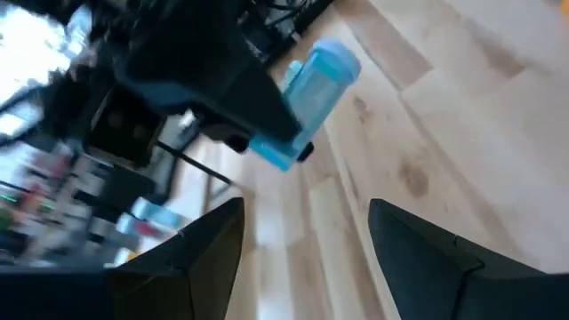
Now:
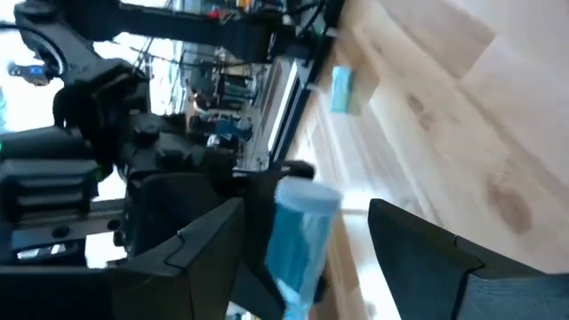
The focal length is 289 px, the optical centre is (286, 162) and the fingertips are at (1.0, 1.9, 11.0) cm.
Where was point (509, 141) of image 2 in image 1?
[427, 137]
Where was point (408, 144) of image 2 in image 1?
[344, 132]
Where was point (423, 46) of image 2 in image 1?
[378, 64]
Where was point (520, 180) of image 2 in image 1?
[427, 161]
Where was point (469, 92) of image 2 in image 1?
[406, 101]
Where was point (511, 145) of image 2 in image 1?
[427, 140]
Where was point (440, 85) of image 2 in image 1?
[384, 92]
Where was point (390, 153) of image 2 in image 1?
[325, 141]
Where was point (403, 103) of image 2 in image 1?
[349, 102]
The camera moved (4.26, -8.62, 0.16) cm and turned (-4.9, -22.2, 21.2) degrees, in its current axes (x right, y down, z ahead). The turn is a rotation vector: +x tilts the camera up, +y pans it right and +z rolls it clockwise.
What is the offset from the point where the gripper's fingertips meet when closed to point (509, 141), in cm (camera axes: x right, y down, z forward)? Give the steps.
Same point in image 1: (427, 137)
Lens distortion: small
Without the rotation = (427, 137) rotated by (4.9, 22.2, -21.2) degrees = (577, 6)
Shift in y = 6 − 141 = -135 px
Pixels from centre = 6 − 162 = -156 px
Depth = (focal length × move down − pixels from centre × move ahead) / shift = (289 × (-8.62) − (-156) × 0.16) / (-135) = (-2491.18 − (-24.96)) / (-135) = -2466.22 / (-135) = 18.3 cm
Right of the camera ≈ 14.4 cm
Down from the camera ≈ -1.3 cm
Offset = (right, down, depth) − fingertips = (14.4, -1.3, 18.3) − (1.0, 1.9, 11.0) = (13.4, -3.2, 7.3) cm
If I closed now, would that point be between the fingertips? no
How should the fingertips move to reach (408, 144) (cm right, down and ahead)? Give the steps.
Same point in image 1: (344, 132)
Lens distortion: small
Without the rotation = (344, 132) rotated by (4.9, 22.2, -21.2) degrees = (453, 54)
Shift in y = 54 − 144 = -90 px
Pixels from centre = 54 − 162 = -108 px
Depth = (focal length × move down − pixels from centre × move ahead) / shift = (289 × (-8.62) − (-108) × 0.16) / (-90) = (-2491.18 − (-17.28)) / (-90) = -2473.9 / (-90) = 27.5 cm
Right of the camera = (x − centre x) × depth / focal length = (408 − 286) × 27.5 / 289 = 11.6 cm
Down from the camera = (y − centre y) × depth / focal length = (144 − 162) × 27.5 / 289 = -1.7 cm
Offset = (right, down, depth) − fingertips = (11.6, -1.7, 27.5) − (1.0, 1.9, 11.0) = (10.6, -3.6, 16.5) cm
If I closed now, would that point be between the fingertips? no
